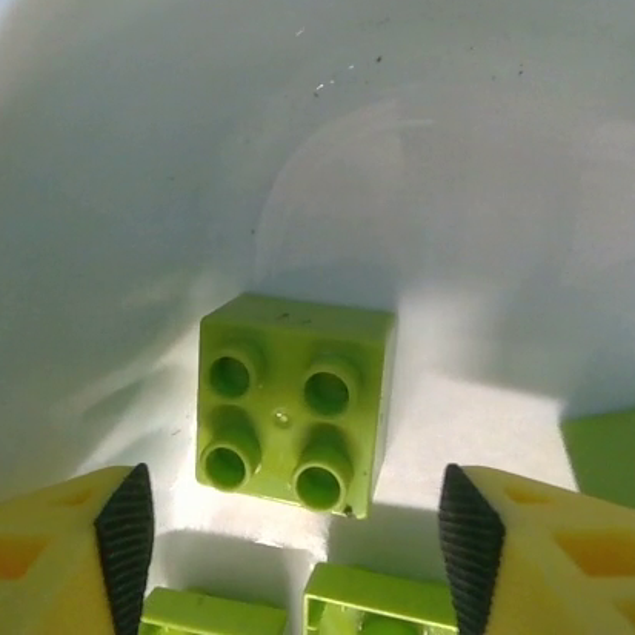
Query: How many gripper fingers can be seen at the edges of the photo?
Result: There are two gripper fingers in view.
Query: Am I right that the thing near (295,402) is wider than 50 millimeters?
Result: No
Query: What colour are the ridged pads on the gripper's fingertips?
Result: The ridged pads are black.
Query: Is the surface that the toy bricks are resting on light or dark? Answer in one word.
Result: Light
